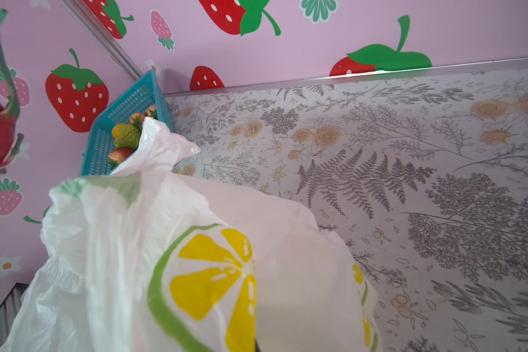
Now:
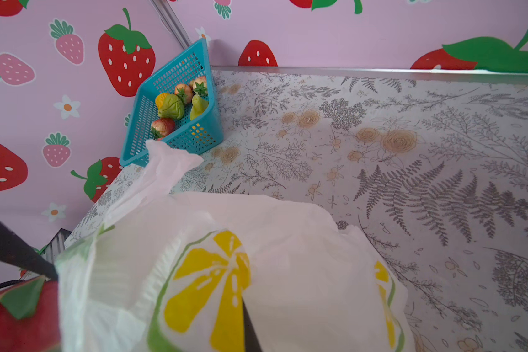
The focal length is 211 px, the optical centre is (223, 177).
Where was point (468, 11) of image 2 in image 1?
[356, 26]
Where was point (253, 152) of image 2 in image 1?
[208, 166]
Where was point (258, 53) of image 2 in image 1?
[205, 77]
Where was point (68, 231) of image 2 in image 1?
[25, 284]
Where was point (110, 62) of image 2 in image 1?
[60, 100]
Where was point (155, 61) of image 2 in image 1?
[108, 95]
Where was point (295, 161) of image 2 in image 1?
[245, 168]
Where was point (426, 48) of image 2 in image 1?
[336, 57]
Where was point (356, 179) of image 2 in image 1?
[297, 175]
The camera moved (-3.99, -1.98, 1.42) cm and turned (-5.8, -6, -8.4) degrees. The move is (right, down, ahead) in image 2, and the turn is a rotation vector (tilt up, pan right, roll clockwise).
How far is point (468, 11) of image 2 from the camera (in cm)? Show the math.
Match in image 1: (356, 26)
Lens distortion: small, but non-square pixels can throw off triangulation
Depth ≈ 27.6 cm
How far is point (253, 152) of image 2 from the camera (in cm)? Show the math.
Match in image 1: (208, 166)
Lens distortion: small
Without the rotation = (208, 166) rotated by (5.8, 6, 8.4) degrees = (233, 144)
Shift in x = 233 - 253 = -20 px
Pixels from centre = 233 - 223 = 10 px
Depth = (focal length · move right - pixels from centre · move ahead) / shift = (211 · (-3.99) - 10 · 1.42) / (-20) = (-841.89 - 14.2) / (-20) = -856.09 / (-20) = 42.8 cm
